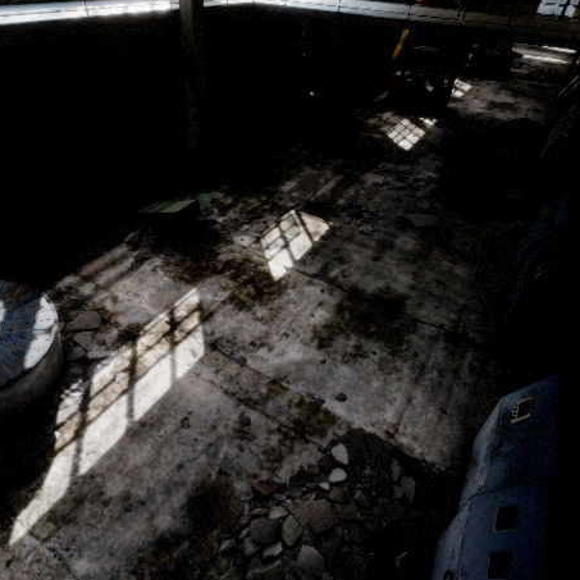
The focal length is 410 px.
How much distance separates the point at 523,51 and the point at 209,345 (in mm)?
39478

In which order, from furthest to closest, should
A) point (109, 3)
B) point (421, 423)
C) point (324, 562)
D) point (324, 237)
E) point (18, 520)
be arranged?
point (109, 3), point (324, 237), point (421, 423), point (18, 520), point (324, 562)

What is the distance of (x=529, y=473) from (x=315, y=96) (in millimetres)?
18870

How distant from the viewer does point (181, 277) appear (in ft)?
27.2

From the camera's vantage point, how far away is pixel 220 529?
16.0 ft

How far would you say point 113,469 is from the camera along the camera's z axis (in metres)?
5.23

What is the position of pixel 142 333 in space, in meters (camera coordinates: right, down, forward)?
(-2.58, 0.75, 7.02)

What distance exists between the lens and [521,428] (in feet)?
15.5

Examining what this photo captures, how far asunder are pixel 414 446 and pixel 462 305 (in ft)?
11.5

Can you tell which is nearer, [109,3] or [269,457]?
[269,457]

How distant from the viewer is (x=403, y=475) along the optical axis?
5.62 meters

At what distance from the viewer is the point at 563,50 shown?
35.9m

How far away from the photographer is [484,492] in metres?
4.32

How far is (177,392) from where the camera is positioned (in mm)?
6200

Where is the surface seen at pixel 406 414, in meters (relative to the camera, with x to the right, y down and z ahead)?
(1.71, 1.84, 6.35)

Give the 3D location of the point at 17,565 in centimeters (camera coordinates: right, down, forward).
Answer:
(-295, 296, 435)

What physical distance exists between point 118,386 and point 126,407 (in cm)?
43

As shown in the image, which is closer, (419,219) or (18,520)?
(18,520)

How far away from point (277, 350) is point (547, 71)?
28.0 m

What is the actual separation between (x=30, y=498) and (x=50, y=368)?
5.53 ft

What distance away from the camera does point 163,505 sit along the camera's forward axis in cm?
499

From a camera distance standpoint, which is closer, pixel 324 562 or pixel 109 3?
pixel 324 562

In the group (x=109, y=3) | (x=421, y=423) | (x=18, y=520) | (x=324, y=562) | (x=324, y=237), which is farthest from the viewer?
(x=109, y=3)
